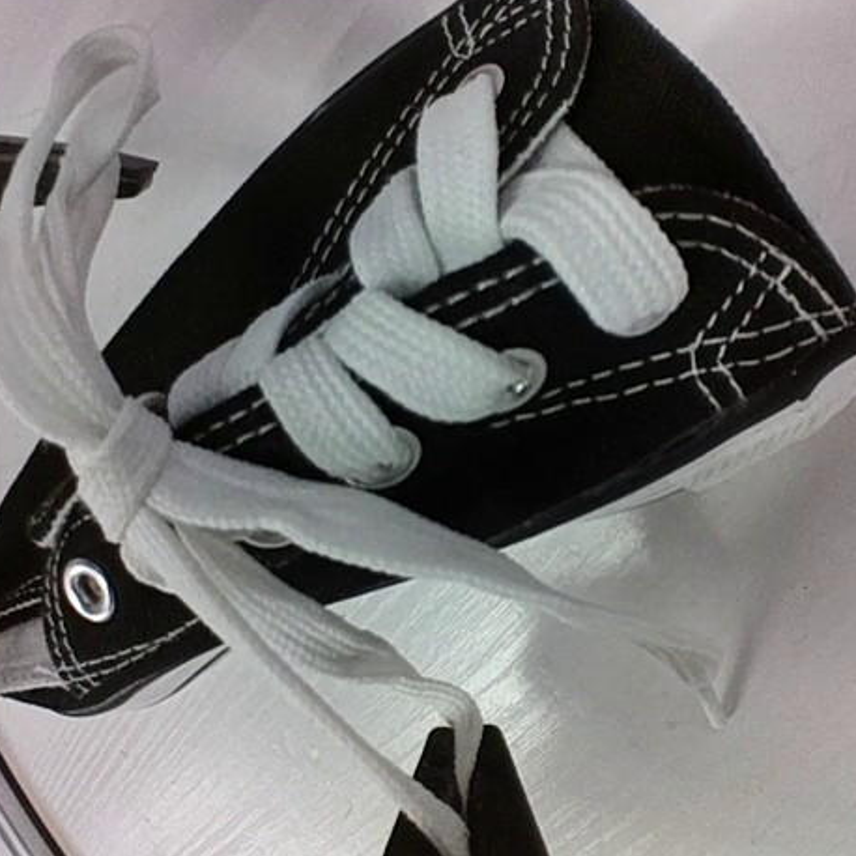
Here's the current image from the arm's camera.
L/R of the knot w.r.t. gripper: left
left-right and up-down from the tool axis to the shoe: right 1 cm, up 8 cm
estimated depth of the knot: 6 cm
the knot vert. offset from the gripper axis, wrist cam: up 6 cm
